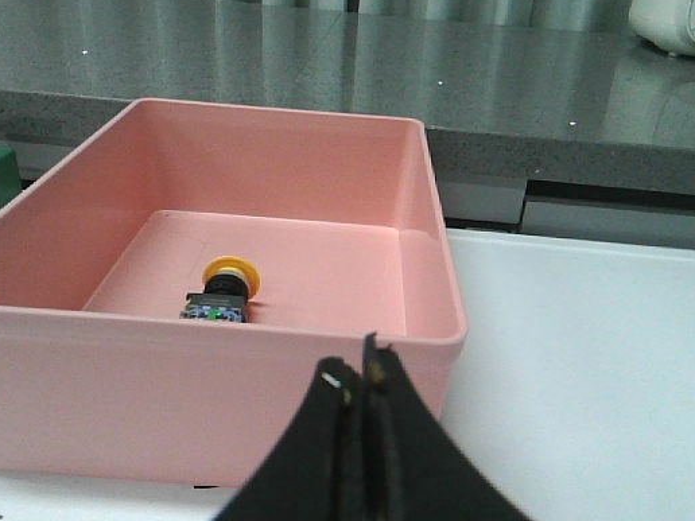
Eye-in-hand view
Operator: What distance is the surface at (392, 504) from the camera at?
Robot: Around 7.2 cm.
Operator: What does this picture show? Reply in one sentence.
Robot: A pink open bin stands on a white surface with a small yellow-and-black part inside it, a dark gripper reaches in from the bottom edge, and a grey speckled ledge runs behind.
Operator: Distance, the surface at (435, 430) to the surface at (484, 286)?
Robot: Around 44.0 cm.
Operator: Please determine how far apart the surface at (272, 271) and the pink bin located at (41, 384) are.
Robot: Around 23.3 cm.
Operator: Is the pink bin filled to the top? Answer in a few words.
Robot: No, it's mostly empty.
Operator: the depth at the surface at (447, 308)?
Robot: Around 31.3 cm.
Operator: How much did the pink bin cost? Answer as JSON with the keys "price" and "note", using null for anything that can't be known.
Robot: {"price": null, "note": "The photo doesn't show what the bin cost, so I can't tell."}
